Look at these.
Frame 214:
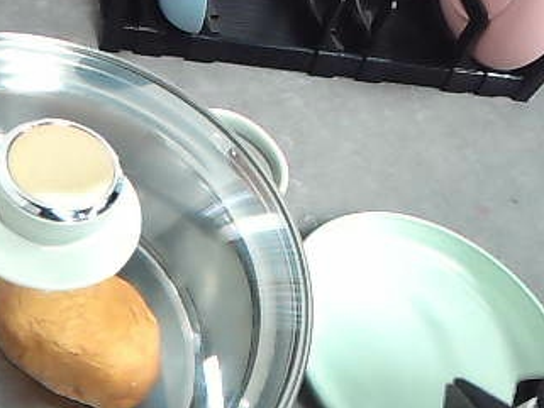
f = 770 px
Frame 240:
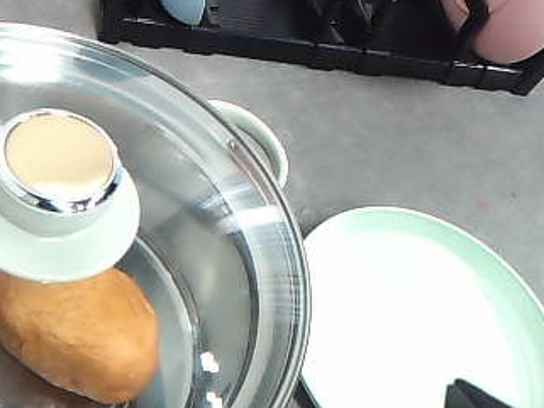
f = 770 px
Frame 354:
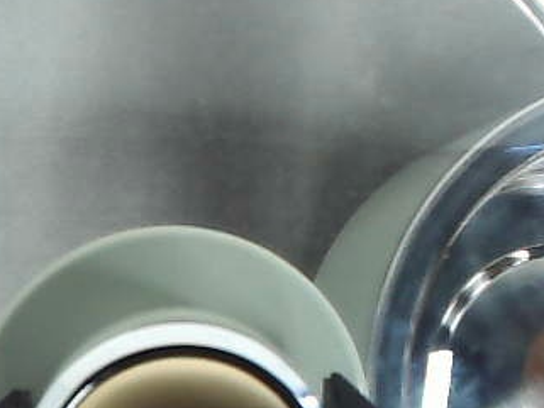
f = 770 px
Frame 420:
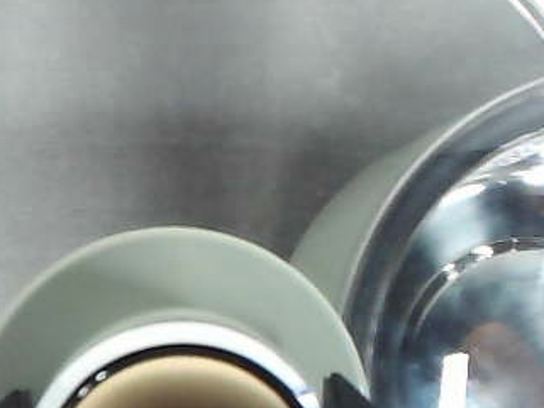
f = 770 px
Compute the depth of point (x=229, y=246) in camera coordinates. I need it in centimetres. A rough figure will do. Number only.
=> 13
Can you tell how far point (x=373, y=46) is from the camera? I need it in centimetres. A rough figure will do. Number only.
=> 44
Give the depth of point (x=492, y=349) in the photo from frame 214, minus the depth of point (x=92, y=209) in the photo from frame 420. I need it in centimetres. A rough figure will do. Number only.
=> 17
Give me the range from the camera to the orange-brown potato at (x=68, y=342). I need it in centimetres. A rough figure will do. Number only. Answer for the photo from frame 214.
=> 34
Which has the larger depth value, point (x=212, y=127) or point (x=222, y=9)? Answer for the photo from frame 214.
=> point (x=222, y=9)
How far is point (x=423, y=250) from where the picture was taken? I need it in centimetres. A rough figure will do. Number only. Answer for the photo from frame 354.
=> 28
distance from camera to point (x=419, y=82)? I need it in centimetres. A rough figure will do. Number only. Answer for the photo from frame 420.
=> 44
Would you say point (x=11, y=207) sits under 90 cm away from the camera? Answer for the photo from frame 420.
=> yes
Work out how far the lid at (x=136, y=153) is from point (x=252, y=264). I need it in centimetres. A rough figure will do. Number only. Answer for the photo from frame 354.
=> 29
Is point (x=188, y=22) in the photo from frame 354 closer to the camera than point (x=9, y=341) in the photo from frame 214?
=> no
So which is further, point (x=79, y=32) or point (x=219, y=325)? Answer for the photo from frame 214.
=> point (x=79, y=32)
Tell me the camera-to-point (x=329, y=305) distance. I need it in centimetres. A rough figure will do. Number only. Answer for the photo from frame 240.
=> 53
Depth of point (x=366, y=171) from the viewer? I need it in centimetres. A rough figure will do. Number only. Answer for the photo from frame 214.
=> 63
